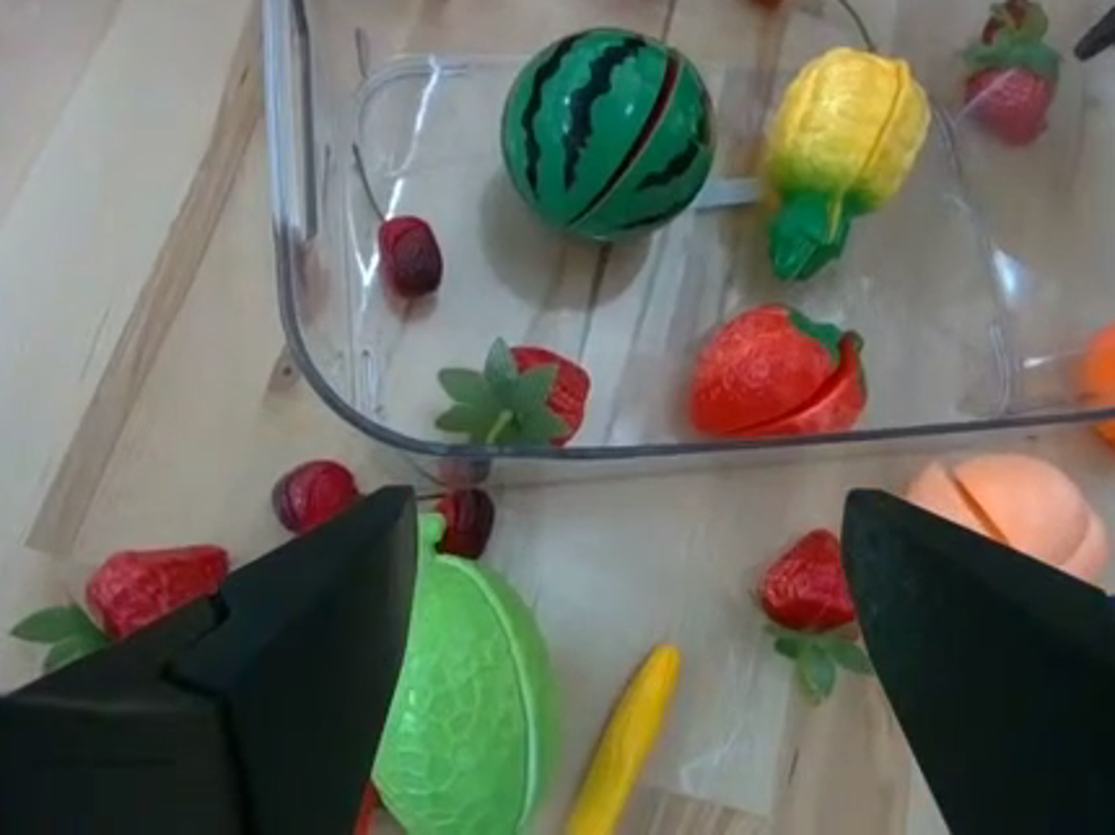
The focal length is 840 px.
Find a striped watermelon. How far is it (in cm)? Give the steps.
Position in the image: (608, 130)
Edge pixels: (503, 158), (712, 106)
Size in the image = sqrt((712 - 503)^2 + (158 - 106)^2) = 215 px
Physical size: about 6.1 cm
Depth = focal length * physical size / size in the image = 840 * 6.1 / 215 = 23.8 cm
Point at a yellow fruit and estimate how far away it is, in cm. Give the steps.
Position in the image: (841, 141)
Edge pixels: (776, 275), (886, 55)
Size in the image = sqrt((886 - 776)^2 + (275 - 55)^2) = 246 px
Physical size: about 7.9 cm
Depth = focal length * physical size / size in the image = 840 * 7.9 / 246 = 27.0 cm
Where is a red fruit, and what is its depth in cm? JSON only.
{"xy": [776, 374], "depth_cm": 23.8}
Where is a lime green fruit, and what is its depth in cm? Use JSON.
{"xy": [465, 693], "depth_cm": 19.6}
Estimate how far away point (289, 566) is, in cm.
8.0
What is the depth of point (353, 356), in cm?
25.5
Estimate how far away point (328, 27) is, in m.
0.285
